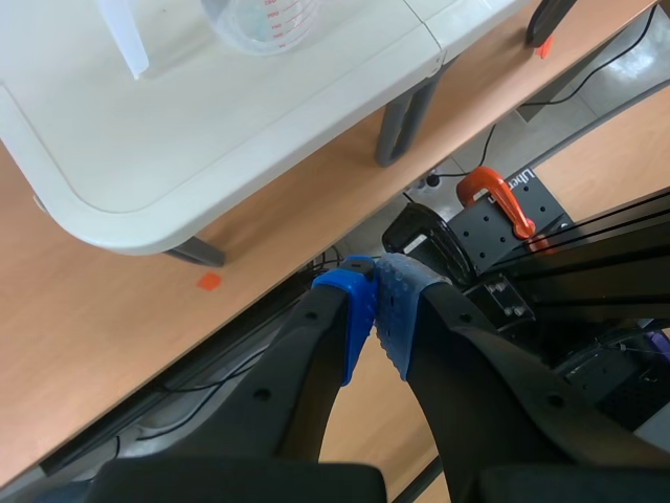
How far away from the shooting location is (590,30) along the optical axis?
1.720 feet

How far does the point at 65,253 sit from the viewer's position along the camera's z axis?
473 mm

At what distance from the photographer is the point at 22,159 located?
0.252 meters

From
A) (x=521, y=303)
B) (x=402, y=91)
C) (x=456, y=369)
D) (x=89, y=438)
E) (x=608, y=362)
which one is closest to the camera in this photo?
(x=456, y=369)

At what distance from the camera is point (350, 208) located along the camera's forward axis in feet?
1.592

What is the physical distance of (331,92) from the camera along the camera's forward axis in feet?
0.883

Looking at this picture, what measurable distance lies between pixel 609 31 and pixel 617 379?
436mm

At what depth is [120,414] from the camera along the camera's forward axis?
621mm

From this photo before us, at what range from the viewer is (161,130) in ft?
0.860

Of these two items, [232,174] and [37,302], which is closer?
[232,174]

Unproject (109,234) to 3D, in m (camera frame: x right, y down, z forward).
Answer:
(-0.141, -0.016, 0.252)

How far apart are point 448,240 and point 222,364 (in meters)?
0.407

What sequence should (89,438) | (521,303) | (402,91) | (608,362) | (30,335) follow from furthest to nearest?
(89,438) > (30,335) > (608,362) > (521,303) > (402,91)

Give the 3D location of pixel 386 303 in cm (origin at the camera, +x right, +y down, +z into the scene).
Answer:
(1.4, 1.3, 12.4)

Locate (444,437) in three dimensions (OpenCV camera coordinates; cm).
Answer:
(2.4, 4.1, 9.5)

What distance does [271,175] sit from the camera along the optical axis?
0.899 ft

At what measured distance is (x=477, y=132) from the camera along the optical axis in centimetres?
50.2

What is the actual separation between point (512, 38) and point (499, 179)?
0.214 metres

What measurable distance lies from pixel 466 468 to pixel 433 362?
2.4 cm

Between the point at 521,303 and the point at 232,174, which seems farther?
the point at 521,303

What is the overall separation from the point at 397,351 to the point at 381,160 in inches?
14.90

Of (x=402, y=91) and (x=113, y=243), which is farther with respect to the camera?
(x=402, y=91)

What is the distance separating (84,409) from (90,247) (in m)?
0.181
